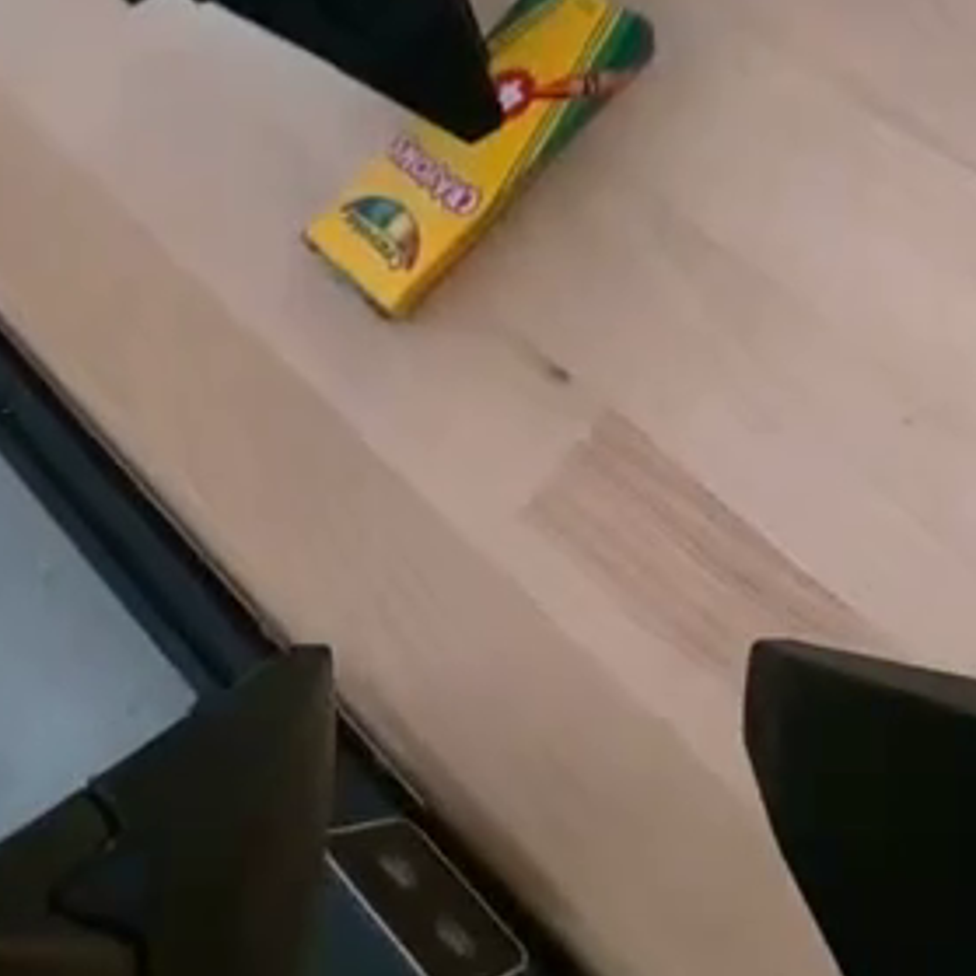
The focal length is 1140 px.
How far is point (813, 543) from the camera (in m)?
0.252
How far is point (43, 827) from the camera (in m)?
0.071
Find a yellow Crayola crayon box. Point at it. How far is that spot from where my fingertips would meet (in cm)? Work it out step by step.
Where the fingertips would meet: at (562, 697), depth ≈ 10.9 cm
Yellow Crayola crayon box: at (432, 190), depth ≈ 29.4 cm
Ahead = object depth − fingertip depth = 29.4 − 10.9 = 18.5 cm
Right of the fingertips ≈ -1.6 cm
Down from the fingertips ≈ -9.9 cm
Straight-line distance = √(ahead² + right² + down²) = √(18.5² + (-1.6)² + (-9.9)²) = 21.0 cm
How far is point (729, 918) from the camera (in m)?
0.242
